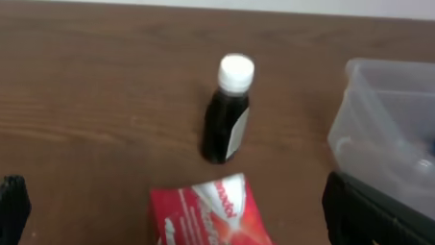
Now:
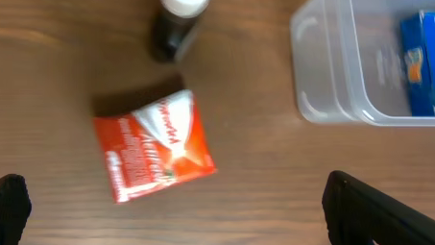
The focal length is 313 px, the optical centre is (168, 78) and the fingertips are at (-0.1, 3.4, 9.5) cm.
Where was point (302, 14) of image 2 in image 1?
[335, 129]
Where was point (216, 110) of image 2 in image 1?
[269, 209]
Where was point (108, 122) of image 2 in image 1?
[167, 191]
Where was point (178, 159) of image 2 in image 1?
[236, 235]
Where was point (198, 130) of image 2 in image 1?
[253, 208]
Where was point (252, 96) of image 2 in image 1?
[304, 198]
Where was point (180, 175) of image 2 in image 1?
out of view
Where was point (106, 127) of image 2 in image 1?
[165, 195]
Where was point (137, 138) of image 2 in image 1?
[193, 208]
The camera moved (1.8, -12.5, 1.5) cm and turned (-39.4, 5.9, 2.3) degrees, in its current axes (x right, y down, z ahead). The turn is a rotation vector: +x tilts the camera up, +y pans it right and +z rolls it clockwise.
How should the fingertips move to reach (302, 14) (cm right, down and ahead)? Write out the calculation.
In image 1: (335, 129)
Lens distortion: small
Without the rotation = (335, 129) rotated by (39.4, -5.9, -2.3) degrees = (313, -108)
Parallax in y = -108 − 14 = -122 px
Pixels from centre = -108 − 78 = -186 px
Depth = (focal length × move down − pixels from centre × move ahead) / parallax = (313 × (-12.5) − (-186) × 1.5) / (-122) = (-3912.5 − (-279)) / (-122) = -3633.5 / (-122) = 29.8 cm
Right of the camera = (x − centre x) × depth / focal length = (302 − 168) × 29.8 / 313 = 12.8 cm
Down from the camera = (y − centre y) × depth / focal length = (14 − 78) × 29.8 / 313 = -6.1 cm
From the fingertips = (right, down, depth) − fingertips = (12.8, -6.1, 29.8) − (-0.1, 3.4, 9.5) = (12.9, -9.5, 20.3) cm
Would the fingertips close on that exact spot? no
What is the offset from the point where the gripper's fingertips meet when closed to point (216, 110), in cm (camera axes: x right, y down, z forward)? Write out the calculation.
In image 1: (269, 209)
Lens distortion: small
Without the rotation = (269, 209) rotated by (39.4, -5.9, -2.3) degrees = (231, -20)
Parallax in y = -20 − 110 = -130 px
Pixels from centre = -20 − 78 = -98 px
Depth = (focal length × move down − pixels from centre × move ahead) / parallax = (313 × (-12.5) − (-98) × 1.5) / (-130) = (-3912.5 − (-147)) / (-130) = -3765.5 / (-130) = 29.0 cm
Right of the camera = (x − centre x) × depth / focal length = (216 − 168) × 29.0 / 313 = 4.4 cm
Down from the camera = (y − centre y) × depth / focal length = (110 − 78) × 29.0 / 313 = 3.0 cm
From the fingertips = (right, down, depth) − fingertips = (4.4, 3.0, 29.0) − (-0.1, 3.4, 9.5) = (4.5, -0.4, 19.5) cm
Would the fingertips close on that exact spot? no
